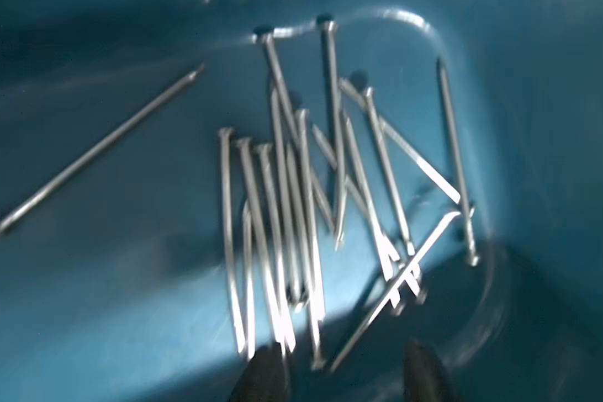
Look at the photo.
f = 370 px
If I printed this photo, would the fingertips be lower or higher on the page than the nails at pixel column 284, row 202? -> Lower
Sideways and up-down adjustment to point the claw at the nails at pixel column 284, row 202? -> Left 2.1 cm / up 1.5 cm
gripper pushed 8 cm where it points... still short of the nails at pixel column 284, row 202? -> Nope
